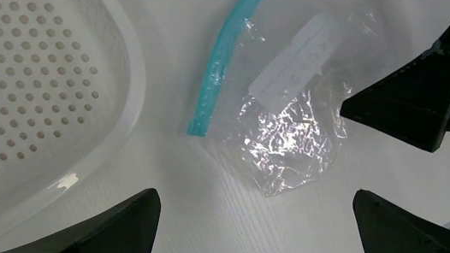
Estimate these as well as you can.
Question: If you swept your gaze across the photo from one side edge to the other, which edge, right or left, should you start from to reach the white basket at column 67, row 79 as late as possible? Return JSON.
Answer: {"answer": "right"}

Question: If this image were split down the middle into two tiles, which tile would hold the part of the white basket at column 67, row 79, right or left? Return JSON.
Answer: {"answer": "left"}

